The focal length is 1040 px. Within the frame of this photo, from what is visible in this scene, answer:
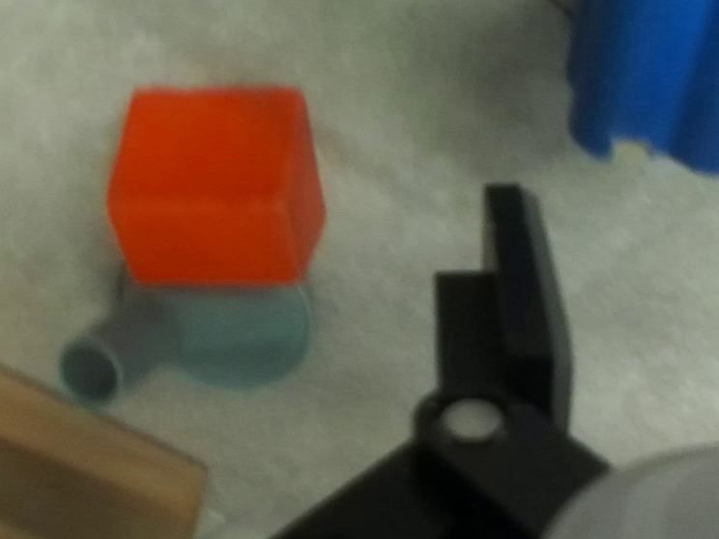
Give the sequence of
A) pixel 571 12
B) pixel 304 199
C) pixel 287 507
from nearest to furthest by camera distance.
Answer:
pixel 571 12
pixel 304 199
pixel 287 507

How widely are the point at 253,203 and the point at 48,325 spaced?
11.7cm

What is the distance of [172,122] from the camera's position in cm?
23.7

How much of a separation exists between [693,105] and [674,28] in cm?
1.8

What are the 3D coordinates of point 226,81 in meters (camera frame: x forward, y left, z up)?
(0.241, 0.030, 0.043)

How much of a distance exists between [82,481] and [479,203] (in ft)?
0.487

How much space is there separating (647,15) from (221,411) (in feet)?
0.668

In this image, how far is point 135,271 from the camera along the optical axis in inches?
9.55

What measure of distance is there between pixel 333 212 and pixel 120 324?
0.058 meters

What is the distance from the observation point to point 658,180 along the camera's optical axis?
0.241 meters

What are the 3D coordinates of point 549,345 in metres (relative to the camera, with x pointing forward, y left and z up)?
(0.113, -0.021, -0.008)

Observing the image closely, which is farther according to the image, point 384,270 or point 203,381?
point 203,381

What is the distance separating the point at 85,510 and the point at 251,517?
0.076m

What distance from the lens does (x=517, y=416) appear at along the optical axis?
108 millimetres

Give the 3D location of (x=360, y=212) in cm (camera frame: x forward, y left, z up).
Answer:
(26.4, -0.1, 1.5)

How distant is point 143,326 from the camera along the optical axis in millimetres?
249

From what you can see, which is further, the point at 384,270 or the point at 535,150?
the point at 384,270

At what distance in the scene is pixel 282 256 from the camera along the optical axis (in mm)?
234

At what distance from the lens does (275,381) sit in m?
0.304

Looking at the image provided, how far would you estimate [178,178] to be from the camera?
0.228 meters

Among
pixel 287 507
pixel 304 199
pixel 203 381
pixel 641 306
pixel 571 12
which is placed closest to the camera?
pixel 571 12

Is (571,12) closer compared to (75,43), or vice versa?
(571,12)

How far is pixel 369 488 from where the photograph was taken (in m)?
0.110
